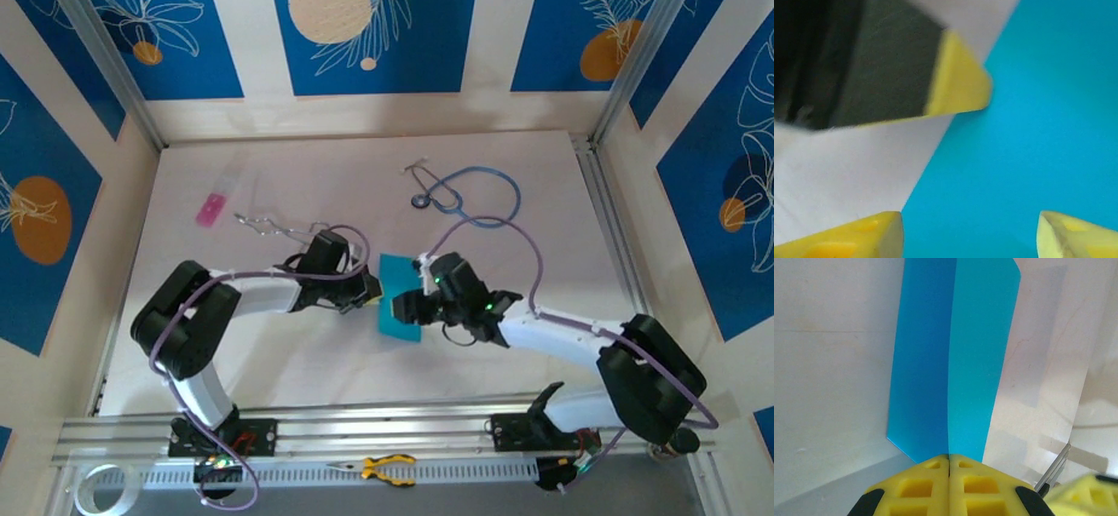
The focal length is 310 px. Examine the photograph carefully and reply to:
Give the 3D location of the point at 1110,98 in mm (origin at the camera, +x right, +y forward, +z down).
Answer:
(80, 142, -15)

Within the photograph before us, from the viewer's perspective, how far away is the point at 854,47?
114mm

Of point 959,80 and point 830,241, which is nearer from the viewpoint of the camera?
point 830,241

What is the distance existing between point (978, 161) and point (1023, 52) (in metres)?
0.064

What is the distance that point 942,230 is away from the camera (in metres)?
0.167

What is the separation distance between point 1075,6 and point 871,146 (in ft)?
0.533

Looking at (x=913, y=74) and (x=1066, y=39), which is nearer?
(x=913, y=74)

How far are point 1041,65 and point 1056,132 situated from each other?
0.119ft

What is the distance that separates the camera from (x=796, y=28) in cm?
11.0

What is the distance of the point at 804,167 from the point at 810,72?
0.172 m

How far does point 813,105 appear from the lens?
4.64 inches

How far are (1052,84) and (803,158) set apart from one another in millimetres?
217

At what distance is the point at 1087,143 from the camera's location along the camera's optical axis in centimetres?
14.3

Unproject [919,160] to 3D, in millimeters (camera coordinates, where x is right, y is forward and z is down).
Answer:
(-17, 201, 20)

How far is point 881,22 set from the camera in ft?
0.373

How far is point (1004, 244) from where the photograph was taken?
0.155 metres

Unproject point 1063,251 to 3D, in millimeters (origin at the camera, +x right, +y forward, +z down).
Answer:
(28, 70, 29)

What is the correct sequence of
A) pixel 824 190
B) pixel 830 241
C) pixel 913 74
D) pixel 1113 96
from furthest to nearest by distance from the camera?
pixel 824 190
pixel 1113 96
pixel 913 74
pixel 830 241

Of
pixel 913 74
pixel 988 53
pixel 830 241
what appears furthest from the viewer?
pixel 988 53

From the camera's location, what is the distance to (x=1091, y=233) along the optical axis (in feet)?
0.244

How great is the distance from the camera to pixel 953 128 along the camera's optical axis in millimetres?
170

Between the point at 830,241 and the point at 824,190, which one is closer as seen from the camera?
the point at 830,241

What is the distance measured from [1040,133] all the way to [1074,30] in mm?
57
